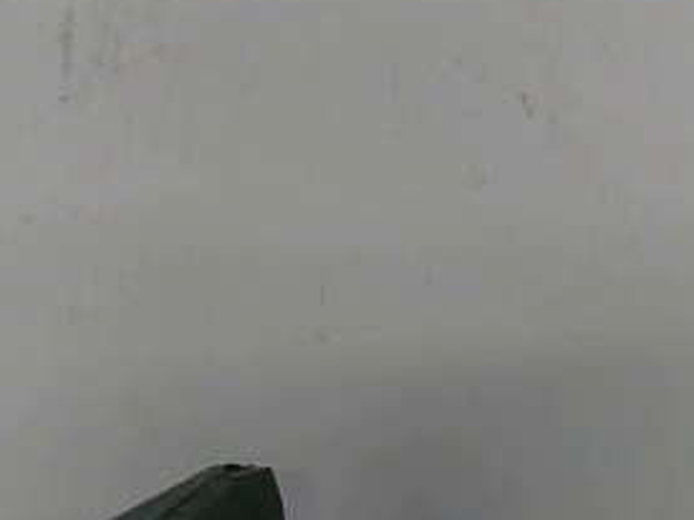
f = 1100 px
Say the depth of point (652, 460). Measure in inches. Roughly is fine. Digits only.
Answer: 7
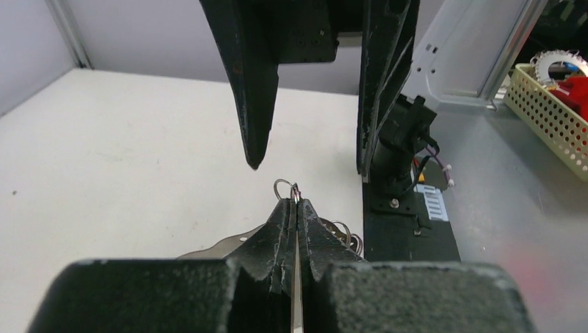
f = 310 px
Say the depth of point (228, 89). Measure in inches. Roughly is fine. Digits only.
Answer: 28
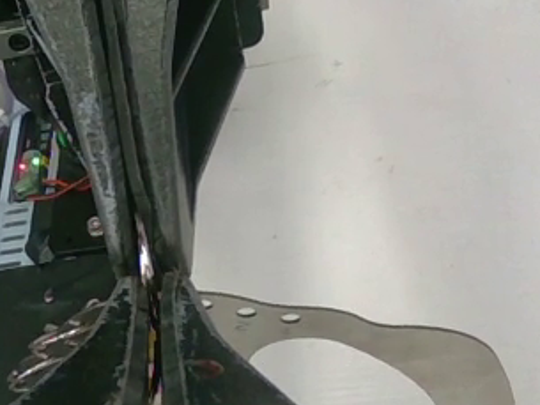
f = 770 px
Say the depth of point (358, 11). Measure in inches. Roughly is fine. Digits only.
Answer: 23
